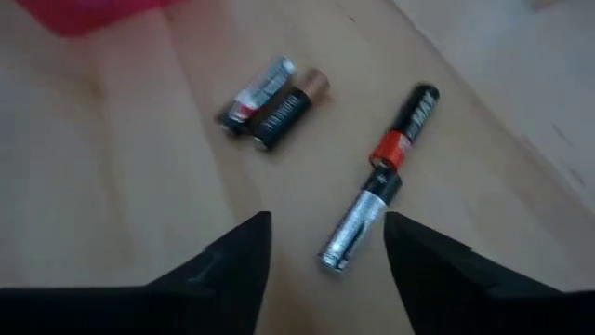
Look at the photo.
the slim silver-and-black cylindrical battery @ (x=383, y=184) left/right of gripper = right
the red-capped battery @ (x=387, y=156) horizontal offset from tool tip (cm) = right by 3
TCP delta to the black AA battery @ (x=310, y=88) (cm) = left by 1 / up by 4 / forward by 6
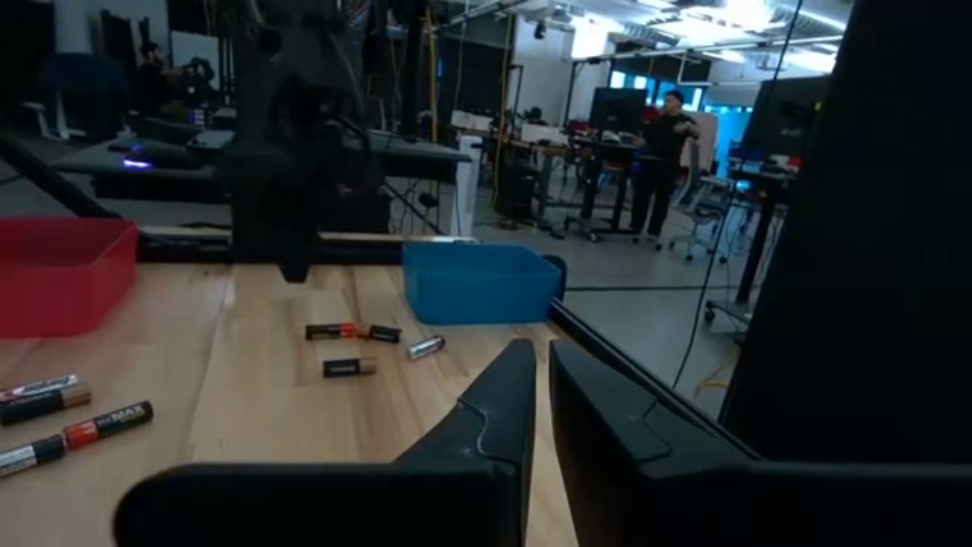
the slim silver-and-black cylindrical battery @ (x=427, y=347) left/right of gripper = left
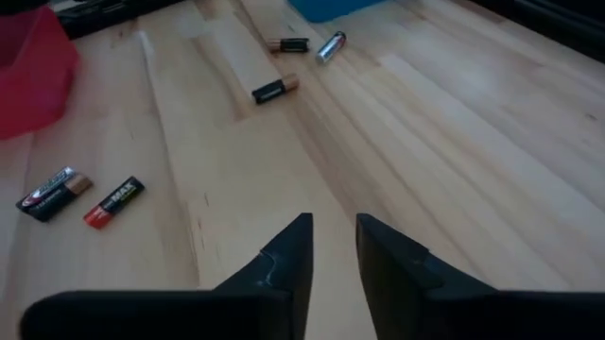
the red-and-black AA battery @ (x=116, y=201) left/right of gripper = left
